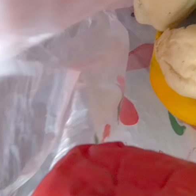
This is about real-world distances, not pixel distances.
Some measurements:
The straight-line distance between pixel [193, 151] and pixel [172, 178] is 23.7 centimetres.
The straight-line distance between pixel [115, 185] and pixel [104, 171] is 0.5 centimetres.
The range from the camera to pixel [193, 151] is 28.9 centimetres.
